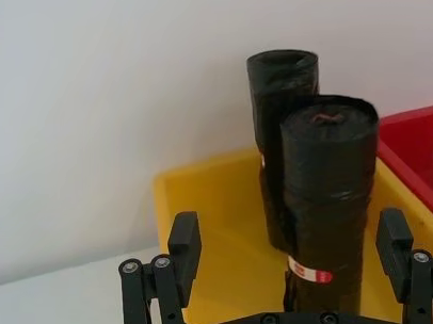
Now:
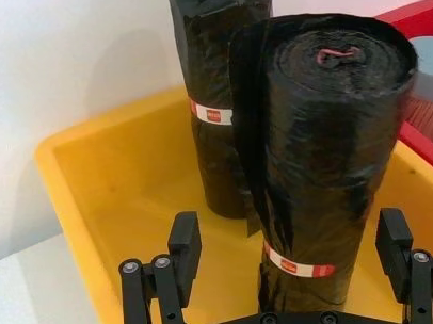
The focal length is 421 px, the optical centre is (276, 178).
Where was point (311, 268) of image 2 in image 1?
[314, 272]
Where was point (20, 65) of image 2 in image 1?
[155, 121]
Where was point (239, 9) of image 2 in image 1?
[288, 91]
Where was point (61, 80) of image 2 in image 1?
[178, 133]
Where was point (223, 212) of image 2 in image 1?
[277, 245]
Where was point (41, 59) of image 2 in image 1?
[167, 118]
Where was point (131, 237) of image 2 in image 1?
[207, 253]
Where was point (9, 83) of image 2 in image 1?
[146, 132]
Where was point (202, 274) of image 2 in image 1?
[251, 287]
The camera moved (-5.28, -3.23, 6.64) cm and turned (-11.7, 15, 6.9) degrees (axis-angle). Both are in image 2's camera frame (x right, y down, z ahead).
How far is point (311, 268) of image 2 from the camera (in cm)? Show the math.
Match in image 1: (314, 272)
Lens distortion: small
With the camera's turn undone = (314, 272) rotated by (11.7, -15, -6.9) degrees = (209, 186)
Shift in x = 209 − 311 = -102 px
Pixels from centre = 209 − 276 = -67 px
Depth = (focal length × move right − pixels from centre × move ahead) / shift = (421 × (-5.28) − (-67) × 6.64) / (-102) = (-2222.88 − (-444.88)) / (-102) = -1778 / (-102) = 17.4 cm
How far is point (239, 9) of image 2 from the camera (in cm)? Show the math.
Match in image 1: (288, 91)
Lens distortion: small
With the camera's turn undone = (288, 91) rotated by (11.7, -15, -6.9) degrees = (155, -3)
Shift in x = 155 − 239 = -84 px
Pixels from centre = 155 − 276 = -121 px
Depth = (focal length × move right − pixels from centre × move ahead) / shift = (421 × (-5.28) − (-121) × 6.64) / (-84) = (-2222.88 − (-803.44)) / (-84) = -1419.44 / (-84) = 16.9 cm
